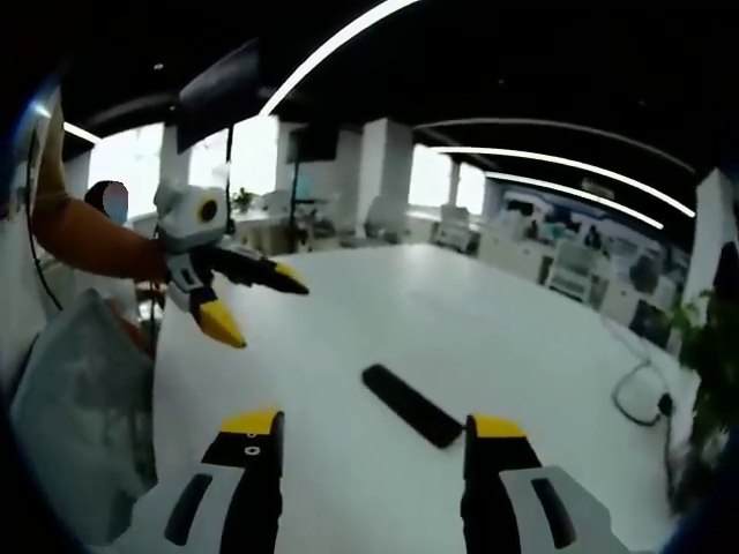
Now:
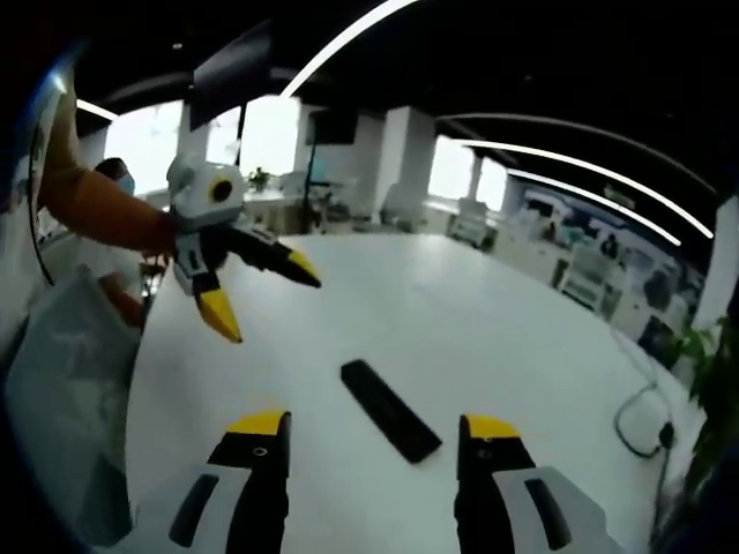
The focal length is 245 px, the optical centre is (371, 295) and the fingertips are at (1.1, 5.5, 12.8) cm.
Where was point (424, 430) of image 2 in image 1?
[447, 419]
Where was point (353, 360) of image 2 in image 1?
[373, 365]
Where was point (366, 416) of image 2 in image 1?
[390, 411]
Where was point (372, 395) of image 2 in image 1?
[391, 393]
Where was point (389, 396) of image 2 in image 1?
[409, 393]
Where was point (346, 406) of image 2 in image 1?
[371, 406]
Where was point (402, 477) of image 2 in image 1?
[426, 464]
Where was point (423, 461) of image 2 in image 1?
[449, 446]
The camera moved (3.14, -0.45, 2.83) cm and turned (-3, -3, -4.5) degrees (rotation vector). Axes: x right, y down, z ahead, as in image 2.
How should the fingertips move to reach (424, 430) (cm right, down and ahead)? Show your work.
Same point in image 1: (447, 419)
Lens distortion: too large to triangulate
Depth ≈ 21.8 cm
Right of the camera ≈ 5.4 cm
Down from the camera ≈ 13.7 cm
Offset = (right, down, depth) − fingertips = (5.4, 13.7, 21.8) − (1.1, 5.5, 12.8) = (4.3, 8.2, 9.0) cm
Is that point where the fingertips would close? no
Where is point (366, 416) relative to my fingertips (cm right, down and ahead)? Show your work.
Same point in image 1: (390, 411)
Lens distortion: small
Without the rotation = (390, 411) rotated by (3, 3, 4.5) degrees = (394, 398)
Parallax in x = 394 − 366 = 28 px
Pixels from centre = 394 − 371 = 23 px
Depth = (focal length × move right − pixels from centre × move ahead) ÷ parallax = (245 × 3.14 − 23 × 2.83) ÷ 28 = (769.3 − 65.09) ÷ 28 = 704.21 ÷ 28 = 25.2 cm
Right of the camera ≈ -0.6 cm
Down from the camera ≈ 13.6 cm
Offset = (right, down, depth) − fingertips = (-0.6, 13.6, 25.2) − (1.1, 5.5, 12.8) = (-1.7, 8.1, 12.4) cm
Is that point where the fingertips would close? no
